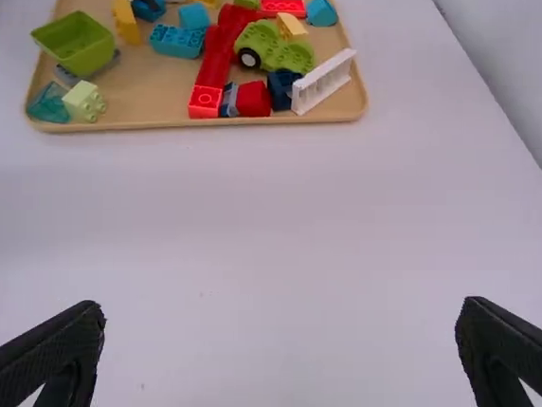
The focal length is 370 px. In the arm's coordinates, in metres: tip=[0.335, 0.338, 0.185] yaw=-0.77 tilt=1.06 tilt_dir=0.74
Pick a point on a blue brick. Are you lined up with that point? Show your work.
Blue brick: at (177, 41)
Going straight down, the gripper lands at: (251, 397)
Error right in the image ≈ -0.107 m
Error up in the image ≈ 0.370 m
Image right, in the arm's axes = (cos(yaw), sin(yaw)) = (cos(-0.77), sin(-0.77)) = (0.718, -0.696)
Image up, in the arm's axes = (-sin(yaw), cos(yaw)) = (0.696, 0.718)
Move = error right * image right + error up * image up = -0.107 * (0.718, -0.696) + 0.370 * (0.696, 0.718) = (0.181, 0.340) m
Target = tip + move = (0.335, 0.338) + (0.181, 0.340) = (0.516, 0.678) m
Length of the move = sqrt(0.181^2 + 0.340^2) = 0.385 m
Lined up (within 0.02 m)? 0.385 >= 0.02, so no
